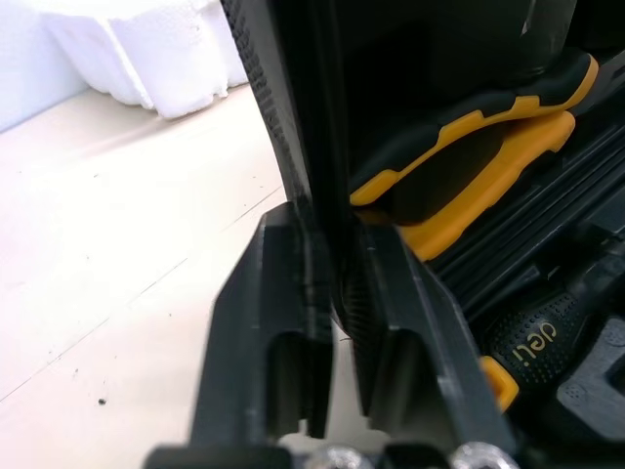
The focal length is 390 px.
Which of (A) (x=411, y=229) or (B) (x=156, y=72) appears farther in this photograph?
(B) (x=156, y=72)

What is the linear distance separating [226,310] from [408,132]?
0.171 feet

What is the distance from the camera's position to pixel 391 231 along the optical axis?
76 mm

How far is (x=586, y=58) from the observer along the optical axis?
10.1 centimetres

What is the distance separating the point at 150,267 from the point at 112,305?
2.9 centimetres

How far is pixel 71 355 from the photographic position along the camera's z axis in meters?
0.181

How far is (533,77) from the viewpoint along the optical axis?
9.4cm

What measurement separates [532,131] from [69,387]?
20.1 centimetres

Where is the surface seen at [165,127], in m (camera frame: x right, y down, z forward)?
(-0.146, -0.105, 0.376)

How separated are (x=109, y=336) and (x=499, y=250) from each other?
0.175m

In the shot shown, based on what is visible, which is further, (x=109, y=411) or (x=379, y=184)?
(x=109, y=411)

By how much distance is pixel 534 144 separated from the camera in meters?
0.104

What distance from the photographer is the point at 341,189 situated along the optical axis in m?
0.072

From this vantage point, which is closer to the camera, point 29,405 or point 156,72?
point 29,405

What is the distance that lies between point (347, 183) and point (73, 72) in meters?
0.457

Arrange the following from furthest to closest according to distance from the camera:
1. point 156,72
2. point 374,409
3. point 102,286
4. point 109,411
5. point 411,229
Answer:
point 156,72 → point 102,286 → point 109,411 → point 411,229 → point 374,409

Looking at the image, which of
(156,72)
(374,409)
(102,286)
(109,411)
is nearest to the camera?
(374,409)

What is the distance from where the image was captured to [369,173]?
0.263 ft

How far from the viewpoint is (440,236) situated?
0.322 ft

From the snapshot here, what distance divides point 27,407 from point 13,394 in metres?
0.017

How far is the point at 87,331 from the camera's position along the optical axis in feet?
0.628

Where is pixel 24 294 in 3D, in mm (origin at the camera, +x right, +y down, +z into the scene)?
(-179, 37, 234)

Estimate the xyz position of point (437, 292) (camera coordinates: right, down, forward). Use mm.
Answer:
(21, 10, 65)
